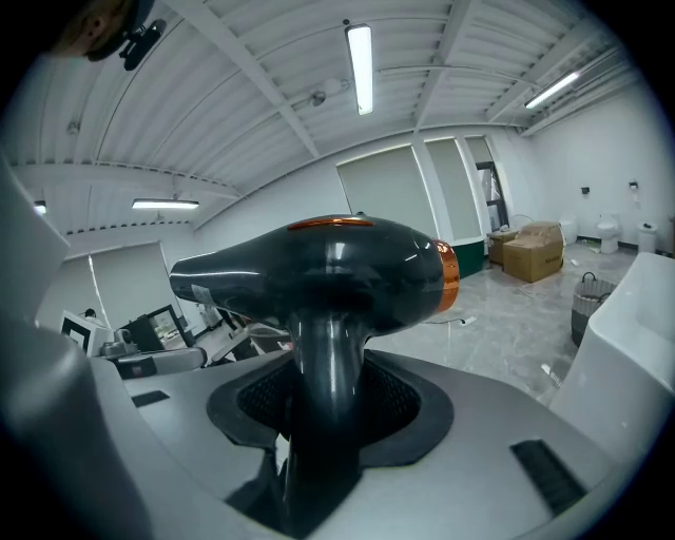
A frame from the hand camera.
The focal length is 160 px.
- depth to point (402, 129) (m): 2.13
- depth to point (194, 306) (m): 3.14
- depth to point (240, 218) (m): 3.25
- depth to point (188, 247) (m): 3.29
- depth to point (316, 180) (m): 2.86
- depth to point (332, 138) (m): 2.32
